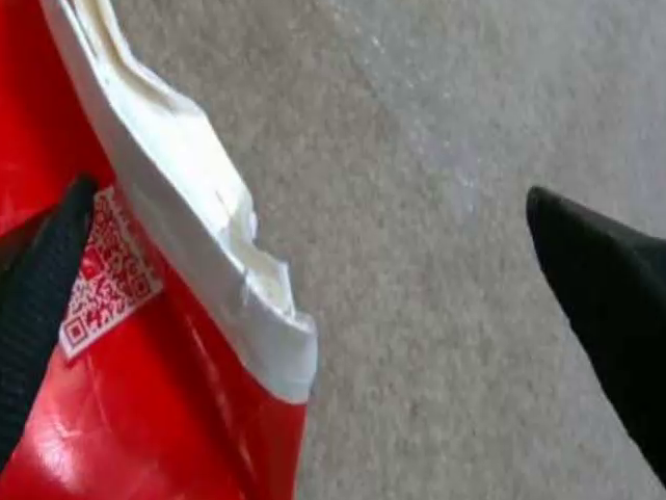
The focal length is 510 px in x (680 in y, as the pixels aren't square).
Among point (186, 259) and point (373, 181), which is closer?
point (186, 259)

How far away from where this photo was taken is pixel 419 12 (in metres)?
0.264

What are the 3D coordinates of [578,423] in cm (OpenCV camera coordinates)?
(11.8, 6.3, 26.2)

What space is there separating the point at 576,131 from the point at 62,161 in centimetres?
29.2

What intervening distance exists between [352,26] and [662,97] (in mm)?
294

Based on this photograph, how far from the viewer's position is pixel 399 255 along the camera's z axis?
0.726 feet

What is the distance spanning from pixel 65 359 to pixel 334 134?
0.407 feet

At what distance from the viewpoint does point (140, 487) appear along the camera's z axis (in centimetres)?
14.5

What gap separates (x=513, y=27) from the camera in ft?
1.022

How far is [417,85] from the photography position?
25.1cm

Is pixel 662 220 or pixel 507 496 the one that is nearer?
pixel 507 496

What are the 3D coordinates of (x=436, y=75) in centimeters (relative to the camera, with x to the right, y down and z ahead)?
(5.2, -6.7, 26.1)

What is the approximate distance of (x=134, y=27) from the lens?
17.2 cm

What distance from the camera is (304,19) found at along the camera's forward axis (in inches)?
8.64

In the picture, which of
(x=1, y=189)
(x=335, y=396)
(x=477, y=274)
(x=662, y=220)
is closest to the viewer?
(x=1, y=189)

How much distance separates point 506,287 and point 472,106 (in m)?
0.073

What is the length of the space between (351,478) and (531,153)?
0.584 feet

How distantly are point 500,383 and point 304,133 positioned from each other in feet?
0.400

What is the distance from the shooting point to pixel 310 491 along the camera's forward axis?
0.582 ft

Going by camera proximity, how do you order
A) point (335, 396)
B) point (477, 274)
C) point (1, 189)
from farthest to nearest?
point (477, 274) > point (335, 396) > point (1, 189)

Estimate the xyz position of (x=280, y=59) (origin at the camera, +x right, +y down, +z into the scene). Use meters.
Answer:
(-0.022, -0.059, 0.207)

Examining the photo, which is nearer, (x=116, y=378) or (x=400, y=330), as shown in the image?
(x=116, y=378)

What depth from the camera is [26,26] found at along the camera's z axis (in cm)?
14.8
